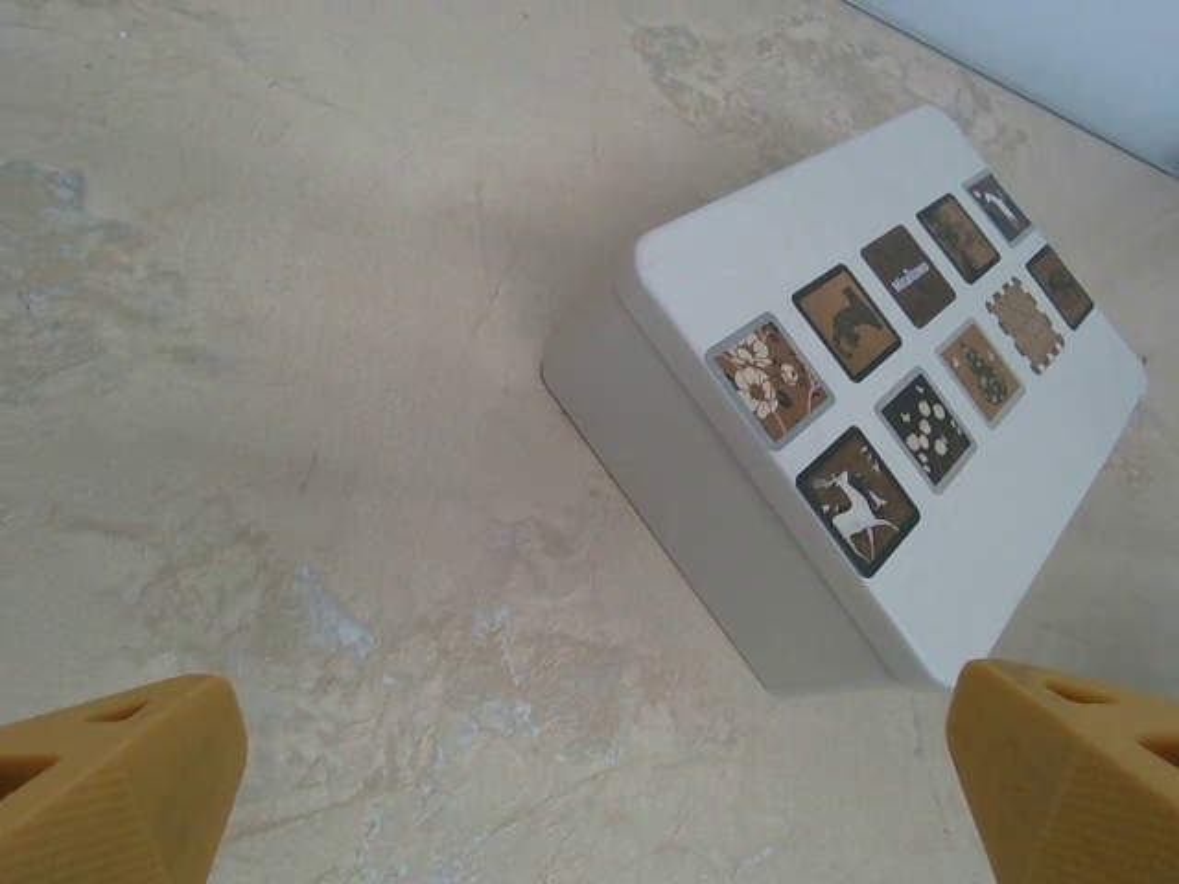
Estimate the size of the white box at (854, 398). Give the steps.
True size ≈ 17.4 cm
Endpoints: (704, 207), (1016, 603)
Apparent size = √((1016 - 704)² + (603 - 207)²) = 504 px
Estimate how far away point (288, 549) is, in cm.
23.5
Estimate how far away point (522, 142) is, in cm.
34.3
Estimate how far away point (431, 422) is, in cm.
27.3
